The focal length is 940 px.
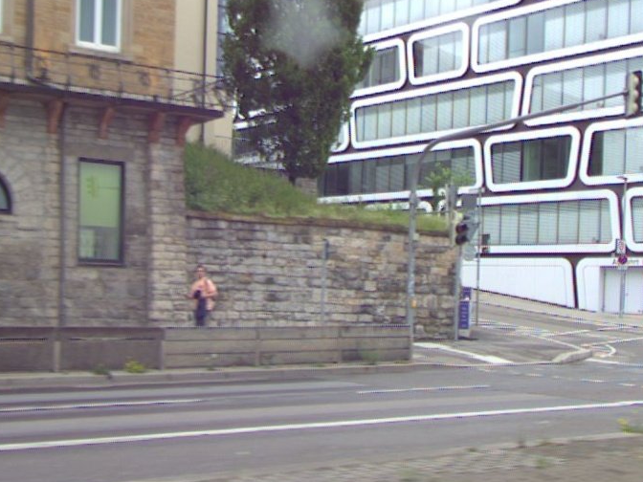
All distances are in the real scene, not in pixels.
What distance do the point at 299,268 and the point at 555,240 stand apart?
107 feet

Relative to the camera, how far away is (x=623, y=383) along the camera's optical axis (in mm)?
17446

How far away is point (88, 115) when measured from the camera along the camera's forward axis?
21.2 metres

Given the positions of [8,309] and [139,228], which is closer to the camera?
[8,309]

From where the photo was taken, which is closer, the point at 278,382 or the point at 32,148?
the point at 278,382

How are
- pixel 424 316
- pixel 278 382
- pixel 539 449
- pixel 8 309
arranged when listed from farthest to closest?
pixel 424 316, pixel 8 309, pixel 278 382, pixel 539 449

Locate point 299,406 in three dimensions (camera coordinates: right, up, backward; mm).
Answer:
(-319, -2167, -12727)

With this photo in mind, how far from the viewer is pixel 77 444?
29.7 ft

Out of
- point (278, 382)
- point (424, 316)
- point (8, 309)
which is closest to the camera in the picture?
point (278, 382)

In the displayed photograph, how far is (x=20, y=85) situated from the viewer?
19587 millimetres

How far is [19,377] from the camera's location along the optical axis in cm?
1558

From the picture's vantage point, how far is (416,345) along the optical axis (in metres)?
23.9

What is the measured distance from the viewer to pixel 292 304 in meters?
24.5

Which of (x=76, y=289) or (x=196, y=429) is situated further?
(x=76, y=289)

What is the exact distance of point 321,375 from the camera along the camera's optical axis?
17.6 meters

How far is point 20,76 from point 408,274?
38.1 ft

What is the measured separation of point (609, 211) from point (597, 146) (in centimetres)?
350

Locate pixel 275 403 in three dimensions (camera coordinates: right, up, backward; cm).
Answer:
(-66, -216, -1297)

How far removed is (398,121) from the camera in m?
63.8

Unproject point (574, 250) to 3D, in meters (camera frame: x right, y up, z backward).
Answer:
(13.85, -0.53, -53.79)

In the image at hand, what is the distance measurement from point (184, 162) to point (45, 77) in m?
6.12

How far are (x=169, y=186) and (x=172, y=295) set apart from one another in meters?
2.51

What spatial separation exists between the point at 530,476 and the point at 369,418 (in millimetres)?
4762
